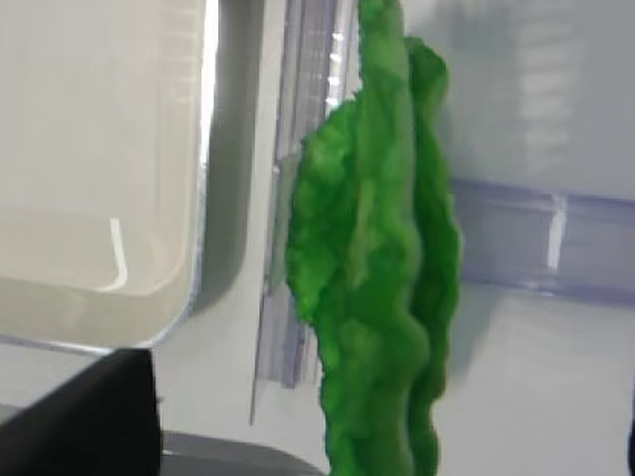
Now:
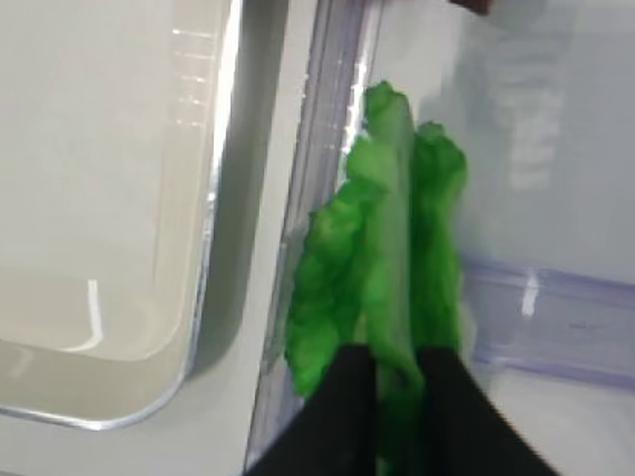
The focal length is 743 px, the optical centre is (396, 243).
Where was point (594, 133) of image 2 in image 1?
[578, 48]
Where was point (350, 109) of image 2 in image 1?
[335, 36]
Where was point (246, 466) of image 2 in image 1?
[254, 394]
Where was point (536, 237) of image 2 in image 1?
[525, 156]
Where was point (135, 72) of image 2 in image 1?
[123, 8]
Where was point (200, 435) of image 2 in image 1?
[209, 364]
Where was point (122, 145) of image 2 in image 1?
[116, 82]
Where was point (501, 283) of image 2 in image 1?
[492, 203]
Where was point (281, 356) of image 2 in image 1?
[283, 283]
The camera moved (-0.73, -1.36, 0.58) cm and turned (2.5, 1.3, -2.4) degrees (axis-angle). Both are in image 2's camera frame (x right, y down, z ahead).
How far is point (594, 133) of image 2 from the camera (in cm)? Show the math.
Match in image 1: (578, 48)
Lens distortion: small
Without the rotation = (578, 48) rotated by (-2.5, -1.3, 2.4) degrees = (566, 91)
Disparity in y = 91 − 133 = -42 px
Pixels from centre = 91 − 243 = -152 px
Depth = (focal length × move down − pixels from centre × move ahead) ÷ disparity = (743 × (-1.36) − (-152) × 0.58) ÷ (-42) = (-1010.48 − (-88.16)) ÷ (-42) = -922.32 ÷ (-42) = 22.0 cm
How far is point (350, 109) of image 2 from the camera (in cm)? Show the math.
Match in image 1: (335, 36)
Lens distortion: small
Without the rotation = (335, 36) rotated by (-2.5, -1.3, 2.4) degrees = (327, 67)
Disparity in y = 67 − 109 = -42 px
Pixels from centre = 67 − 243 = -176 px
Depth = (focal length × move down − pixels from centre × move ahead) ÷ disparity = (743 × (-1.36) − (-176) × 0.58) ÷ (-42) = (-1010.48 − (-102.08)) ÷ (-42) = -908.4 ÷ (-42) = 21.6 cm
